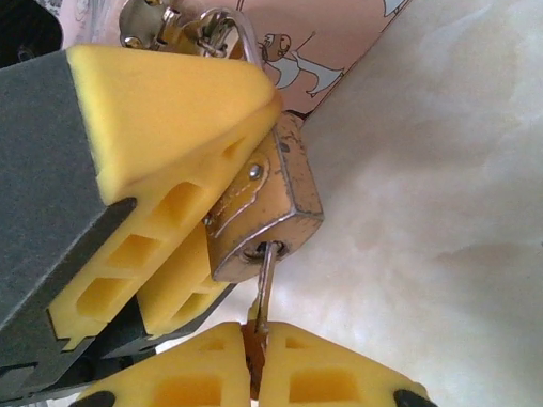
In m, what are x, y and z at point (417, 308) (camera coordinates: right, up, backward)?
(0.040, -0.029, -0.119)

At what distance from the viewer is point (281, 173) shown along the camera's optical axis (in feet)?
0.272

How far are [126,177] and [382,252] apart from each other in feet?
0.294

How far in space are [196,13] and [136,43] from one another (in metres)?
0.018

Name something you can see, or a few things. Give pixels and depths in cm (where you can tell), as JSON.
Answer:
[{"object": "key", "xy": [266, 284]}, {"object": "small brass padlock", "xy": [262, 208], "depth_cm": 8.2}]

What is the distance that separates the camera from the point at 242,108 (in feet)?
0.253

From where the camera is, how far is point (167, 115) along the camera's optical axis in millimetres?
70

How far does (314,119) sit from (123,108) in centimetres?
10.9

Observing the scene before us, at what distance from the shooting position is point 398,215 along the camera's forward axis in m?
0.128

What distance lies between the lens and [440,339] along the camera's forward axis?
0.112 m

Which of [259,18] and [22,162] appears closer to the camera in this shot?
[22,162]

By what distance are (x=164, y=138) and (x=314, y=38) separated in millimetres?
83

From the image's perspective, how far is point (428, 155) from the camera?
0.403ft

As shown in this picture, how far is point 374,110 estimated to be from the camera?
5.58 inches

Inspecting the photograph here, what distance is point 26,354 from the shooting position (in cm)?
7.3

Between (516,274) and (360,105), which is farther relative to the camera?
(360,105)

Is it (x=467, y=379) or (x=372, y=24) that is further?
(x=372, y=24)

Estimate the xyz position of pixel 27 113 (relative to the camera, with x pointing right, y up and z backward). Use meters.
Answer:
(-0.045, 0.016, -0.073)
